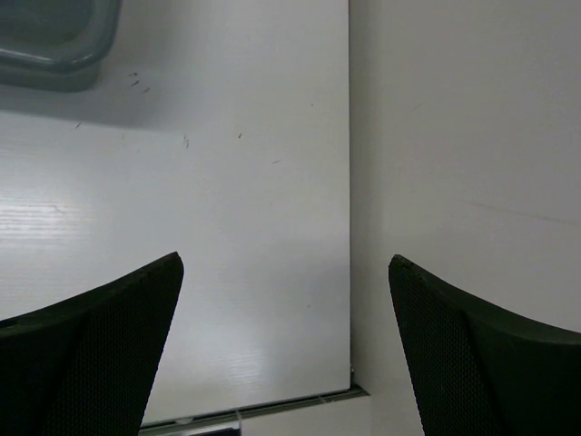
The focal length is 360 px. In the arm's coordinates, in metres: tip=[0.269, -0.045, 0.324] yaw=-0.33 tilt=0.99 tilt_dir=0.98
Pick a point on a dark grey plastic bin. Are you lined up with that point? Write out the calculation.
Dark grey plastic bin: pixel (53, 64)
Spot straight below the gripper: (204, 248)
Gap right in the image ≈ -0.130 m
Gap up in the image ≈ 0.141 m
Image right, in the arm's axes = (cos(yaw), sin(yaw)) = (cos(-0.33), sin(-0.33)) = (0.946, -0.324)
Image up, in the arm's axes = (-sin(yaw), cos(yaw)) = (0.324, 0.946)
Move = gap right · image right + gap up · image up = -0.130 · (0.946, -0.324) + 0.141 · (0.324, 0.946) = (-0.077, 0.176) m
Target = tip + move = (0.269, -0.045) + (-0.077, 0.176) = (0.192, 0.131) m
Distance to move = √((-0.077)² + 0.176²) = 0.192 m
Lined up (within 0.02 m)? 0.192 ≥ 0.02, so no
